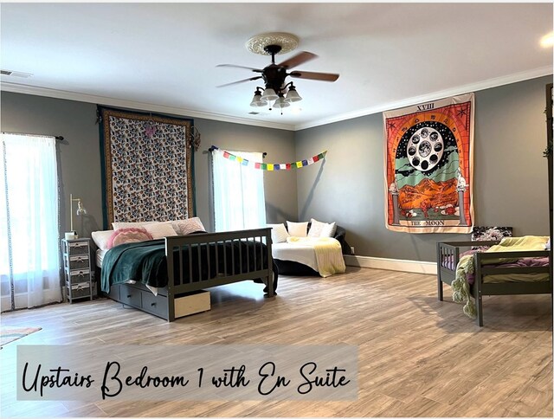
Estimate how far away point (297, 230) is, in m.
7.12
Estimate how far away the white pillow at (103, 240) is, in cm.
513.3
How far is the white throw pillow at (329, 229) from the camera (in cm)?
676.6
